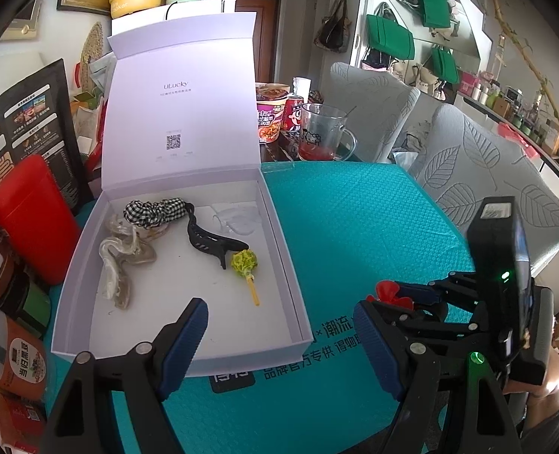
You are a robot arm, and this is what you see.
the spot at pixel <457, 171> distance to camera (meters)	0.40
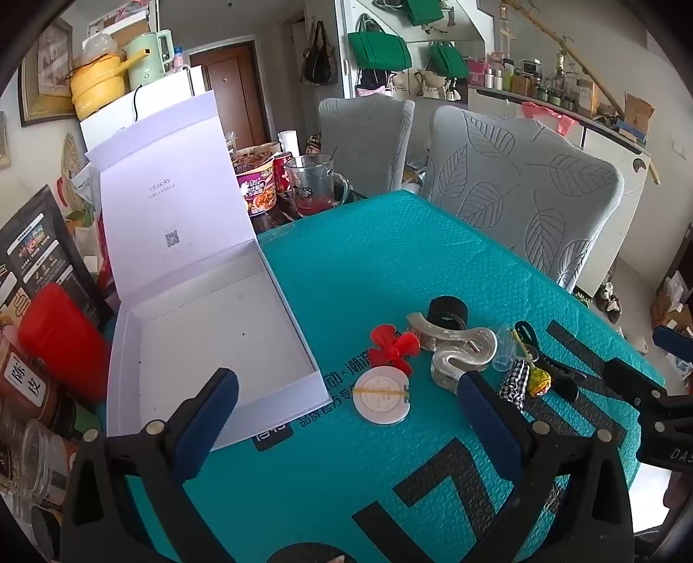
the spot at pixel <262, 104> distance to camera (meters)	2.86
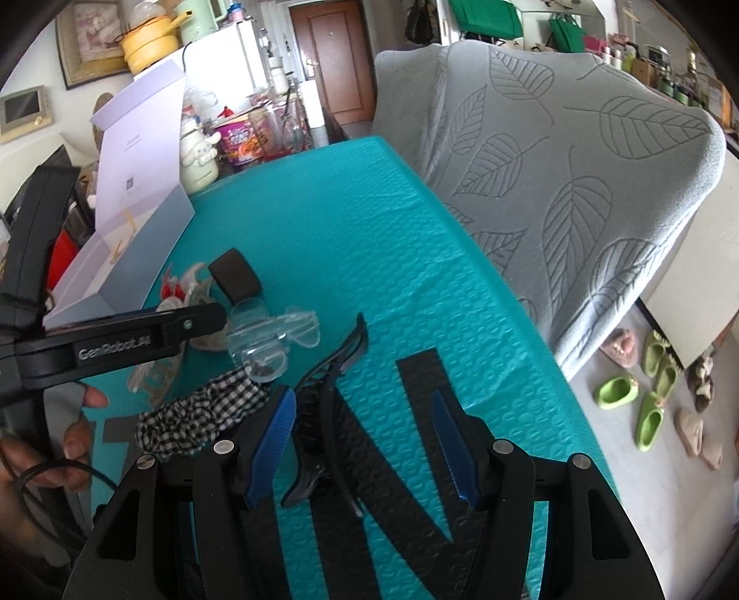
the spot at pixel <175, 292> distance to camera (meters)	0.19
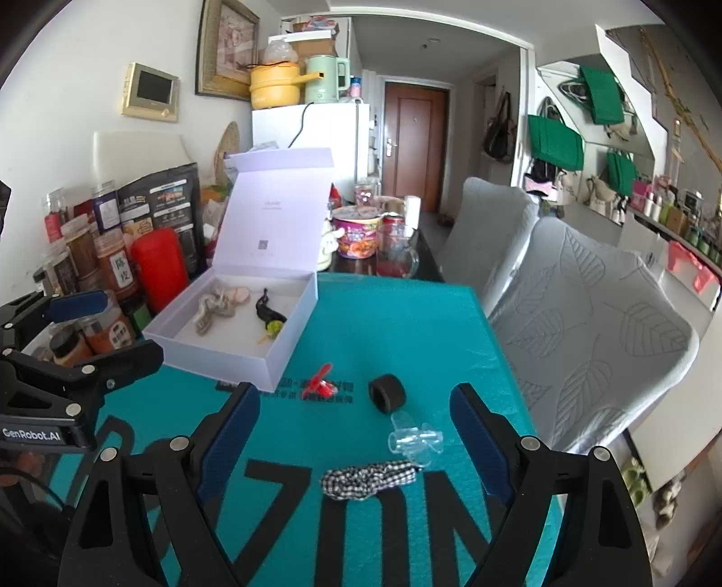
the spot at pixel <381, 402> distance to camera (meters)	0.30
